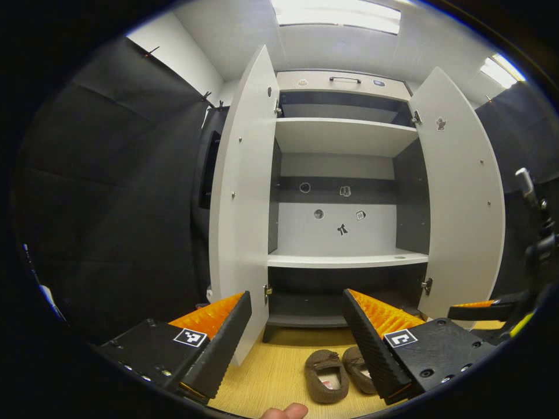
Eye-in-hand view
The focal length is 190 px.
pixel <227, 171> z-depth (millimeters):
246
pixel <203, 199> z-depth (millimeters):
265
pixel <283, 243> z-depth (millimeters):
739
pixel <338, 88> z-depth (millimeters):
524
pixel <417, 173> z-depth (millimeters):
495
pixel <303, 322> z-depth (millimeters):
418
